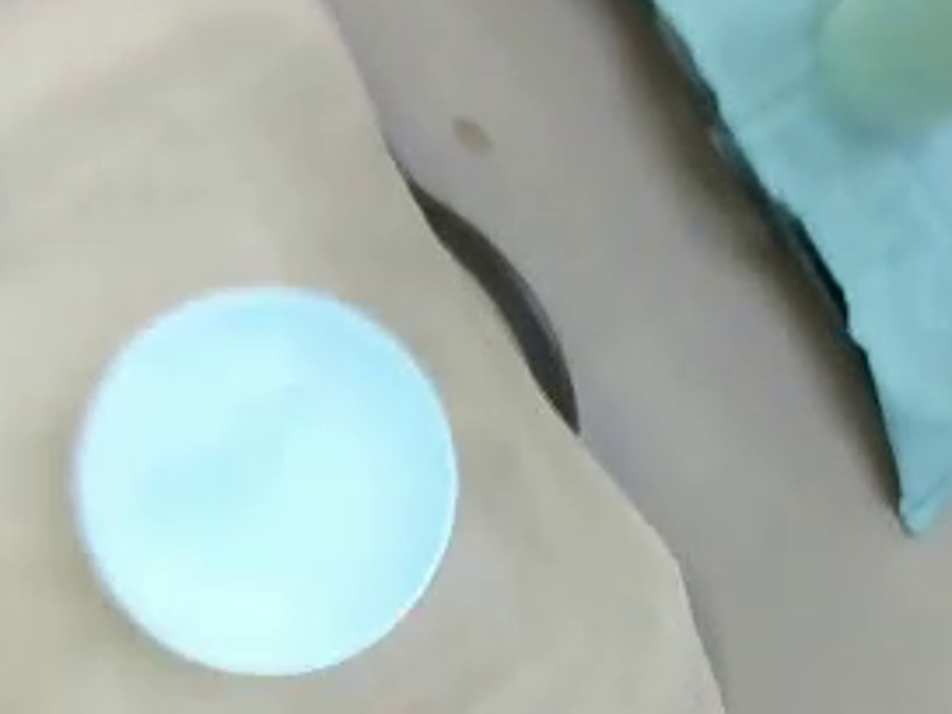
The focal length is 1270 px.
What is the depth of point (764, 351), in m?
0.513
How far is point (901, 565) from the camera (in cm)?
54.4
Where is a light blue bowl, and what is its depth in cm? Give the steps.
Pixel: (267, 453)
Edges: (266, 288), (266, 673)
Size in pixels = 673 - 288 = 385 px
Actual size ≈ 11.4 cm
Distance = focal length * actual size / size in pixels = 1270 * 11.4 / 385 = 37.6 cm
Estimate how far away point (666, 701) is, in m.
0.475
